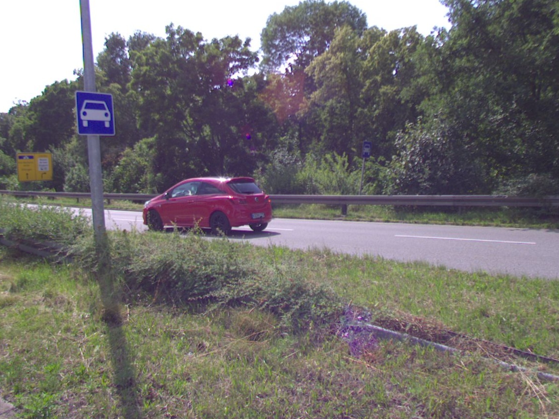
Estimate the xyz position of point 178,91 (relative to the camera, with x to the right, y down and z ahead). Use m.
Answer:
(-5.39, -6.09, 25.64)

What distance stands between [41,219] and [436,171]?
12564 millimetres

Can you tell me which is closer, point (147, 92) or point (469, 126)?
point (469, 126)

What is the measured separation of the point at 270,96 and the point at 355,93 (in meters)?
13.7

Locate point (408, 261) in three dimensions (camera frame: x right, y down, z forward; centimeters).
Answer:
(183, 72, 710)

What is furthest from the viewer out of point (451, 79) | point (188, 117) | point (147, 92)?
point (147, 92)

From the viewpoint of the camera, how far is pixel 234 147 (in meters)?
25.5

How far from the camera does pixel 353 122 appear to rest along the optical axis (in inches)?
1582

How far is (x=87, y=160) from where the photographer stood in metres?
44.9

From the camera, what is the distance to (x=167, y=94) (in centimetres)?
2651

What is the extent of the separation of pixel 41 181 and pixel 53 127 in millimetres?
40723

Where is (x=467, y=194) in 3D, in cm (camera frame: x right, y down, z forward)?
(600, -50, 1588)

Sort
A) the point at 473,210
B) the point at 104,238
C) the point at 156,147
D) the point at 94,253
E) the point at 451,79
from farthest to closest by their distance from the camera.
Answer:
the point at 156,147 → the point at 451,79 → the point at 473,210 → the point at 94,253 → the point at 104,238

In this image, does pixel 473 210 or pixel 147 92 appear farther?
pixel 147 92

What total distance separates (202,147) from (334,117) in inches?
676

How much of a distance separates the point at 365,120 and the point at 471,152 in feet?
78.8

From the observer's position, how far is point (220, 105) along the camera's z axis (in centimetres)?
2317

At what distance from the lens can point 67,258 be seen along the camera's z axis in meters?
7.11

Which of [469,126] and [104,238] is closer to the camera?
[104,238]

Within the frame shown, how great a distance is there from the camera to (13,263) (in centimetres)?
790

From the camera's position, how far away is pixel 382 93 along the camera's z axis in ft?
119

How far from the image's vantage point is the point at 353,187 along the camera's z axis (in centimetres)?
1992

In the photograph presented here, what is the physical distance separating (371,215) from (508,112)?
5.33 meters
